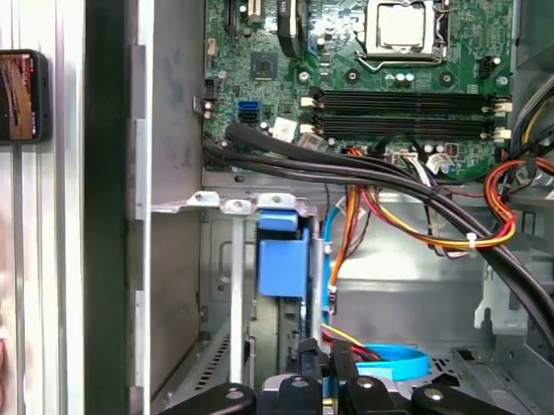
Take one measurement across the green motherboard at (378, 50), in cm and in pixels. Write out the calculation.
True span ≈ 24.1 cm
Opposite edges: (206, 50), (509, 50)
Span in the image = 509 − 206 = 303 px
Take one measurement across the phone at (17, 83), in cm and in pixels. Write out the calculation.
True span ≈ 7.9 cm
Opposite edges: (17, 49), (17, 143)
Span in the image = 143 − 49 = 94 px
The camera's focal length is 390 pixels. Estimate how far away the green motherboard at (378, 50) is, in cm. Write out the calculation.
Depth = focal length × true span ÷ span in the image = 390 × 24.1 ÷ 303 = 31.0 cm
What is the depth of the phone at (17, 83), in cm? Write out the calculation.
Depth = focal length × true span ÷ span in the image = 390 × 7.9 ÷ 94 = 32.8 cm
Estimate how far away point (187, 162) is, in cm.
29.3
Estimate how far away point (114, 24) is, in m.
0.162
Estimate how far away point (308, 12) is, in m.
0.289
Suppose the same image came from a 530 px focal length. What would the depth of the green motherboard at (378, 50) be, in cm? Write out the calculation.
Depth = focal length × true span ÷ span in the image = 530 × 24.1 ÷ 303 = 42.2 cm
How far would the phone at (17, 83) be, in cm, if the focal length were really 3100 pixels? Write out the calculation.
Depth = focal length × true span ÷ span in the image = 3100 × 7.9 ÷ 94 = 260.5 cm
